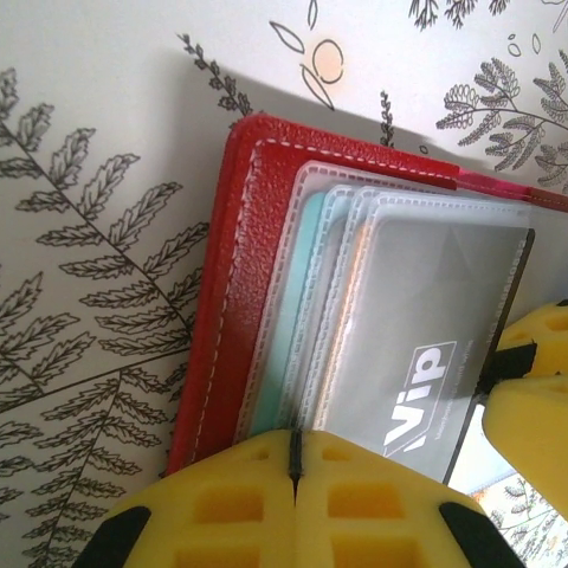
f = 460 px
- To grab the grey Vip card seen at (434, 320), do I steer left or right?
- right
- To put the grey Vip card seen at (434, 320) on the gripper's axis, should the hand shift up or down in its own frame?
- up
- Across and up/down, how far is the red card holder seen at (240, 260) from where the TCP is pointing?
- left 8 mm, up 44 mm
